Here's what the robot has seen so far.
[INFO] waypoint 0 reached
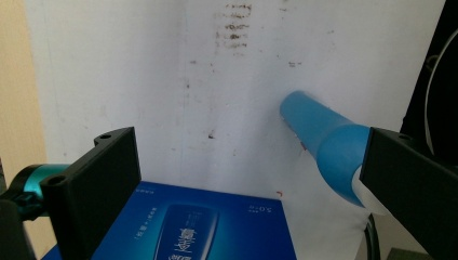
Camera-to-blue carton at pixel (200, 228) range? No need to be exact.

28 centimetres.

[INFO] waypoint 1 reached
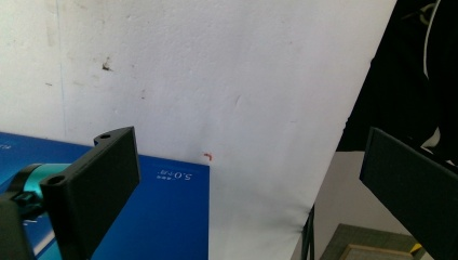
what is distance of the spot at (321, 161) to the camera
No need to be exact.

28 centimetres.

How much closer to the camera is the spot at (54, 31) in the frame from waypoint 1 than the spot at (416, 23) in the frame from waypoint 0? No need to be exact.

7 centimetres.

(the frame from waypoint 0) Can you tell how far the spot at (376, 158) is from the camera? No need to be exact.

9 centimetres.

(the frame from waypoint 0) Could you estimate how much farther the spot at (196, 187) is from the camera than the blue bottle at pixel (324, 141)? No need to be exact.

19 centimetres.

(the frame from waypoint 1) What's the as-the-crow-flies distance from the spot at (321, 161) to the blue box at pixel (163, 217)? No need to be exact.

19 centimetres.

